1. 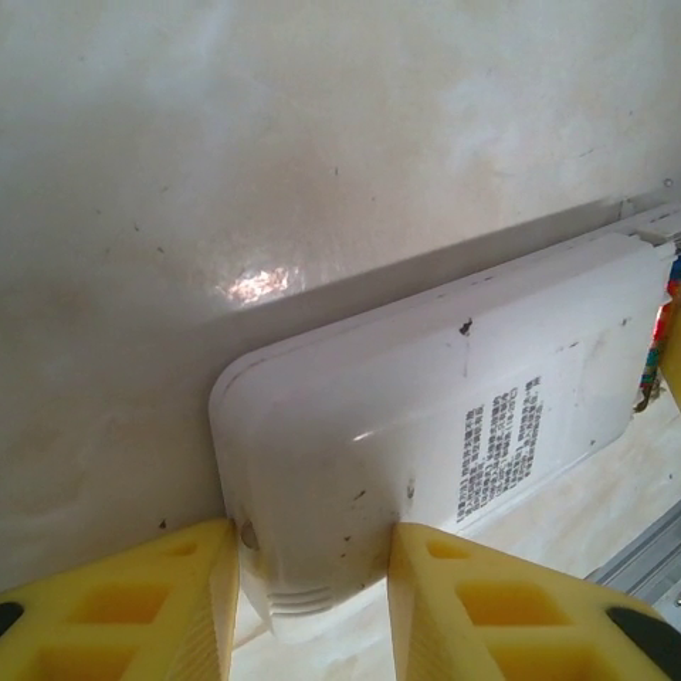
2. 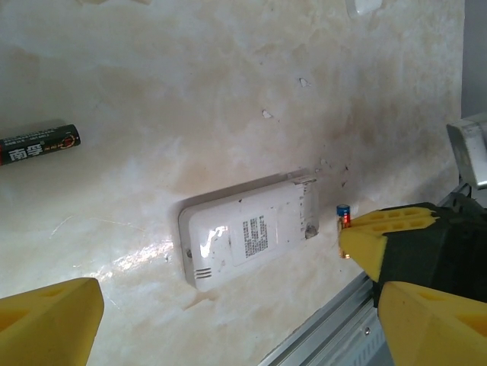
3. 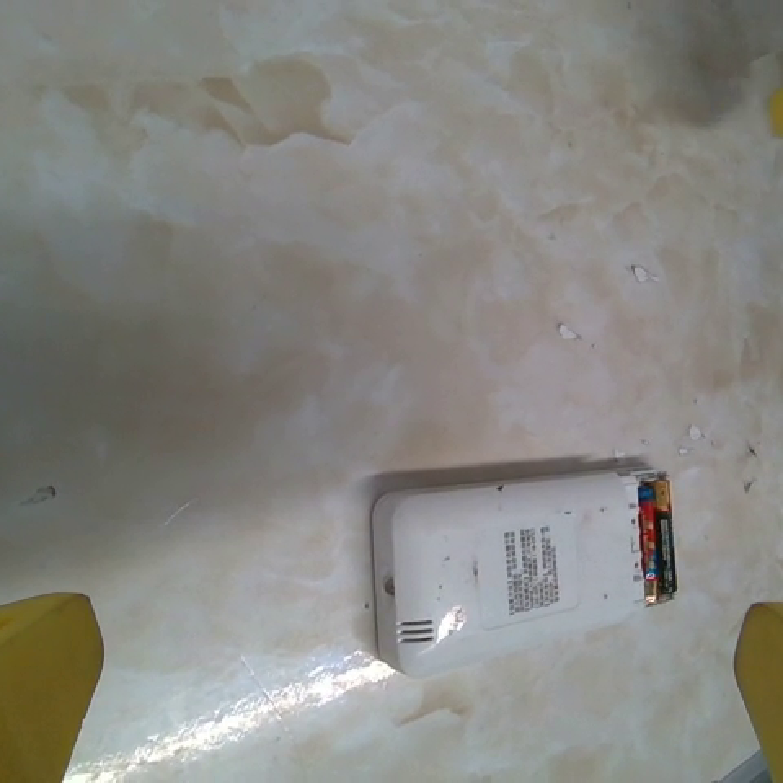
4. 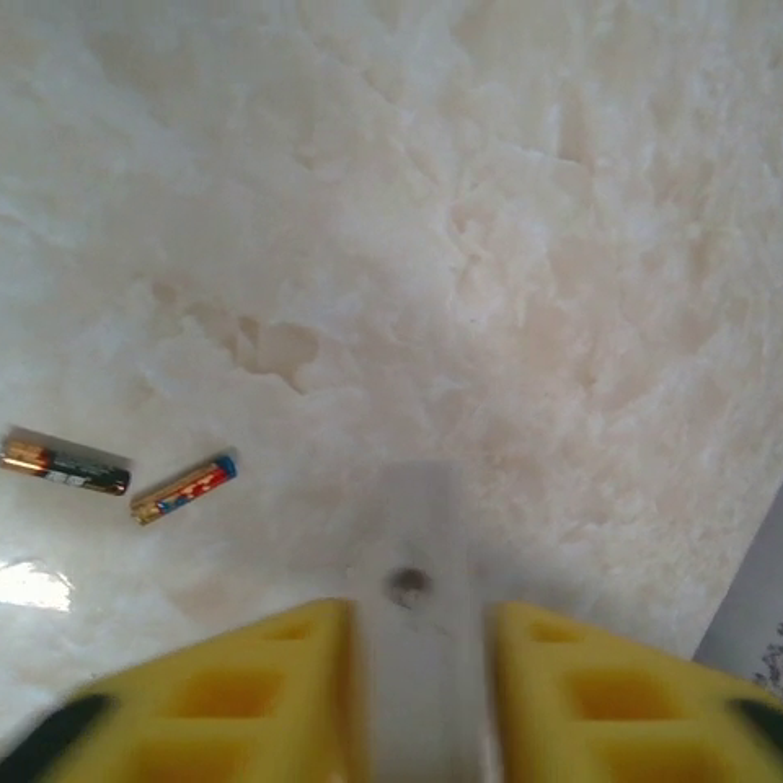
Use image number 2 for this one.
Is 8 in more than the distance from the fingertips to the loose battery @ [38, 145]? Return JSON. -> {"answer": true}
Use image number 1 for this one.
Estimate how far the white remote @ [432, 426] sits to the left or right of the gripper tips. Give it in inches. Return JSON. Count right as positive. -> {"right_in": 0.7}
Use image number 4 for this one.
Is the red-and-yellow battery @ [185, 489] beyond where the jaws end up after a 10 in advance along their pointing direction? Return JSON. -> {"answer": false}
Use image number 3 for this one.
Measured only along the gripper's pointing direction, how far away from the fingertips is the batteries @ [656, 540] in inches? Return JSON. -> {"answer_in": 4.8}
